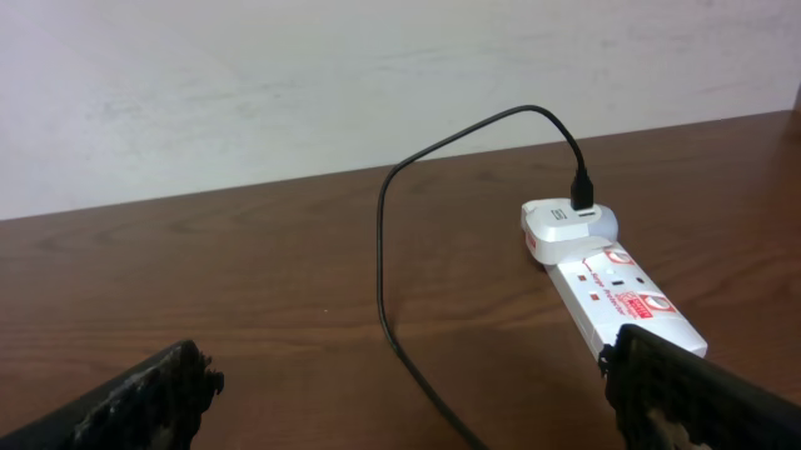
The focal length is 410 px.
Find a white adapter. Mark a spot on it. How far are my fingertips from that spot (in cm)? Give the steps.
Where the fingertips would meet: at (395, 372), depth ~ 9.5 cm
White adapter: at (613, 298), depth ~ 28.7 cm
Forward = object depth - fingertip depth = 28.7 - 9.5 = 19.2 cm
Right of the fingertips ~ 15.5 cm
Down from the fingertips ~ 1.9 cm
Total distance = sqrt(forward**2 + right**2 + down**2) = sqrt(19.2**2 + 15.5**2 + 1.9**2) = 24.7 cm
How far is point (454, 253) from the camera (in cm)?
40.2
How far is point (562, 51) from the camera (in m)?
0.541
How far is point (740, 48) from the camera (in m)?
0.539
